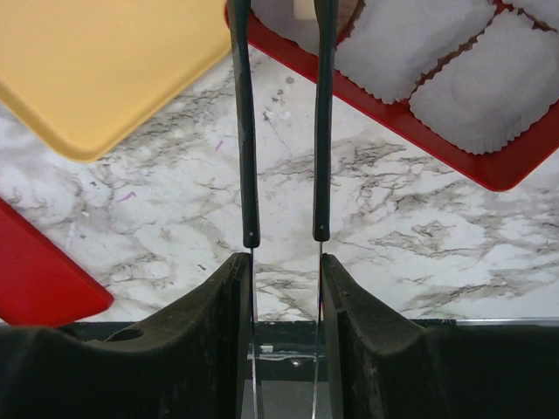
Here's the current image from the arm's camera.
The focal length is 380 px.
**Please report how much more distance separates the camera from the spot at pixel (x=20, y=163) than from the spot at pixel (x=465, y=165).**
5.9 in.

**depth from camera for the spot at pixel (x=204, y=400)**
2.9 in.

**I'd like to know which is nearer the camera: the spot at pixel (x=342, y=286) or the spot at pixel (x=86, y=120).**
The spot at pixel (x=342, y=286).

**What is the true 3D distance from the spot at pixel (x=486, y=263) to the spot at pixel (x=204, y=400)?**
13.2 in.

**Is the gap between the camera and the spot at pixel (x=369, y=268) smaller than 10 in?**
Nope.

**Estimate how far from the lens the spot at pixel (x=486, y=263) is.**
13.3 in.

